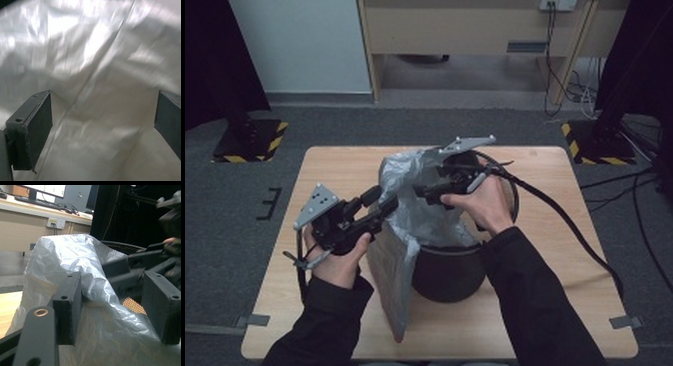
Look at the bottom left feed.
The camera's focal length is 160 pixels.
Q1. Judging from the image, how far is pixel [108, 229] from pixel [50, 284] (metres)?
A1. About 1.456 metres, straight-line.

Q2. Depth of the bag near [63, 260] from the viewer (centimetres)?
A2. Somewhere near 14.0 centimetres.

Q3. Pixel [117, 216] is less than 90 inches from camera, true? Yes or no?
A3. Yes

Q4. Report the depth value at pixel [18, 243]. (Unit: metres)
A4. 1.466 metres.

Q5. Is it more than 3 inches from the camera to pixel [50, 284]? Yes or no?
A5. Yes

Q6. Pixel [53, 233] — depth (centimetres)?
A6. It's about 159.0 centimetres away.

